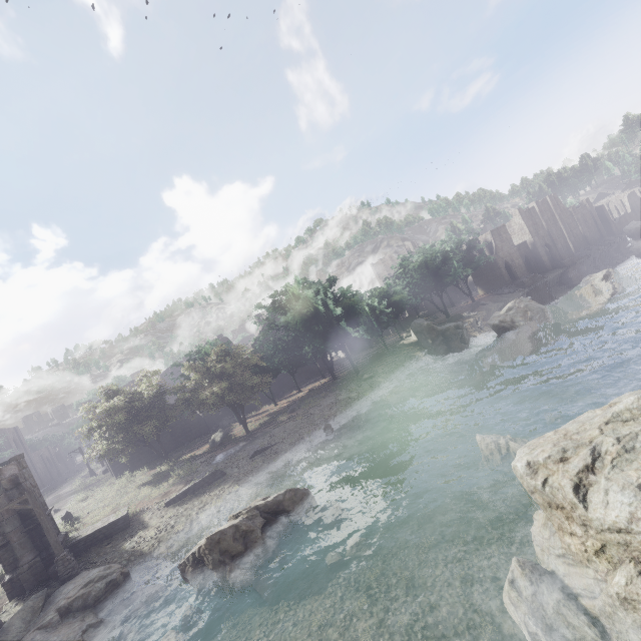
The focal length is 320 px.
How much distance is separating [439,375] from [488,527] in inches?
742

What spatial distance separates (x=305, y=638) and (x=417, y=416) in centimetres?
1500

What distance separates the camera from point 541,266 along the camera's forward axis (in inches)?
2327

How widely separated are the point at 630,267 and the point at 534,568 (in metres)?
48.9

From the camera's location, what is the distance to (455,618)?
8523 millimetres

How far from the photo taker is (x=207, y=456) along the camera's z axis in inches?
1052

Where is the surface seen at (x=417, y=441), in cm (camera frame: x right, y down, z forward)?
(572, 714, 1897)

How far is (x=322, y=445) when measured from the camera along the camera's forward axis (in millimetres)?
22625

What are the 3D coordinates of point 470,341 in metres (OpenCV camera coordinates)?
(17.23, 2.36, 36.88)

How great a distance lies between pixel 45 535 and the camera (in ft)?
56.7

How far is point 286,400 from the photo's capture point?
125 feet

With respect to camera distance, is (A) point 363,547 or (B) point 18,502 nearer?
(A) point 363,547

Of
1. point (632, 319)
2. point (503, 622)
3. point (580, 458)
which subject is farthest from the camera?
point (632, 319)

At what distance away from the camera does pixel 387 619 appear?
9047mm

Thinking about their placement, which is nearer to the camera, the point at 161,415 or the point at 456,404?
the point at 456,404

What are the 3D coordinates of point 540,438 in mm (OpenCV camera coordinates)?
(6147, 3290, 8961)

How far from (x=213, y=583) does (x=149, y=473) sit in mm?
20070

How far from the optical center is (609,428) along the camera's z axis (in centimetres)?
770

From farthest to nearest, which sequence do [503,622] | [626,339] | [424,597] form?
1. [626,339]
2. [424,597]
3. [503,622]

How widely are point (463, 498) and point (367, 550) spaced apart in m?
4.26

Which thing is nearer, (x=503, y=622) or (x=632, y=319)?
(x=503, y=622)

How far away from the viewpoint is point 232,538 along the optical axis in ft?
42.0

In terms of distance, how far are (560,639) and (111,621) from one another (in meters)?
15.6
